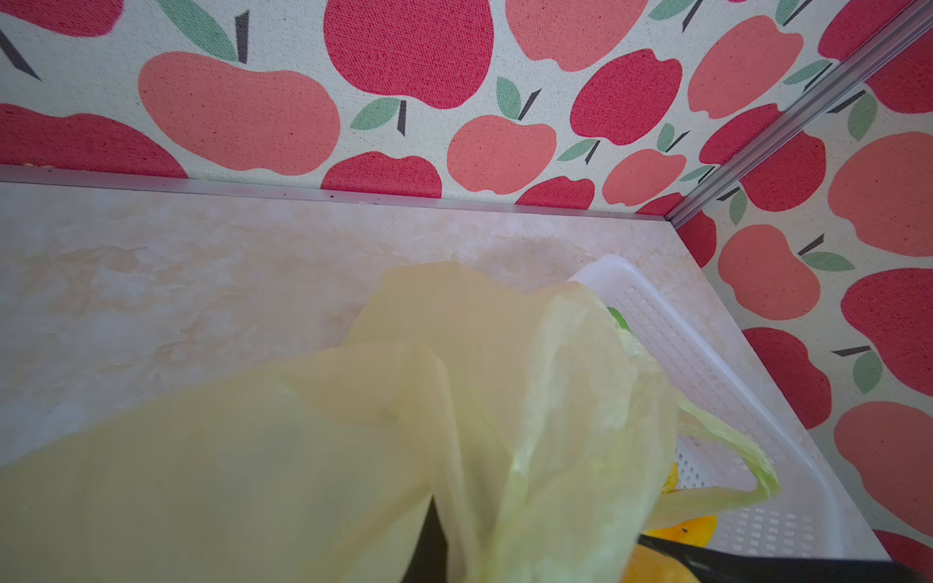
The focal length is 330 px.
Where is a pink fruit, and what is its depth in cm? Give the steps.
Pixel: (250, 120)
Edge pixels: (228, 167), (245, 70)
Size in pixels = √((245 − 228)² + (167 − 70)²) = 98 px
True size ≈ 11.8 cm
Distance = focal length × true size / size in pixels = 330 × 11.8 / 98 = 39.7 cm
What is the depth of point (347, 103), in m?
0.386
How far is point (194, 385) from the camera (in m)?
0.288
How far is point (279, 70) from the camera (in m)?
0.340
